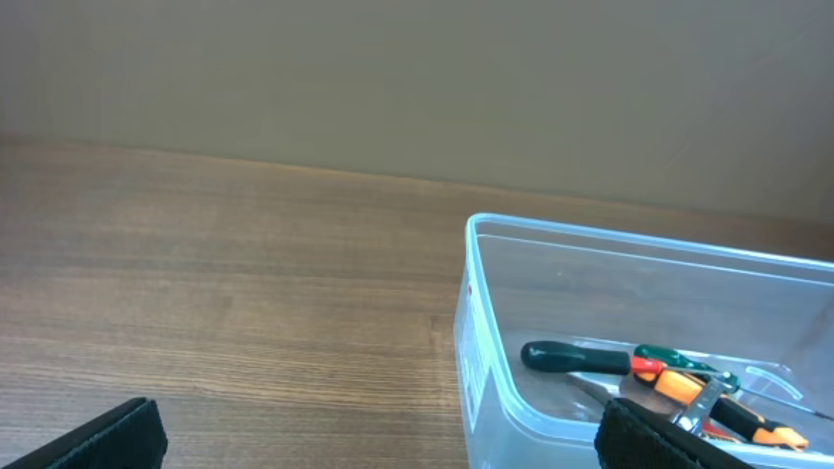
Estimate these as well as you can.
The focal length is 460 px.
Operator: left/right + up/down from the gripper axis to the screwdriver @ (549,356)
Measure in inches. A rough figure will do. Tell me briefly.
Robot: Move the gripper 5 in right and 5 in down.
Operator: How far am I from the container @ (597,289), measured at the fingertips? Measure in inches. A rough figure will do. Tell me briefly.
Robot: About 12 in straight-line.
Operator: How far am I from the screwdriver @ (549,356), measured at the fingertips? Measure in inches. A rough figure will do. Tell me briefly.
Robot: About 11 in straight-line.
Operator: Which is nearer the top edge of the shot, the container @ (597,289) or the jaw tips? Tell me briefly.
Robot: The container @ (597,289) is nearer the top of the shot than the jaw tips.
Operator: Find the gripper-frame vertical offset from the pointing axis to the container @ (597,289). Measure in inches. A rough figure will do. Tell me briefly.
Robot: The gripper should go 4 in down.
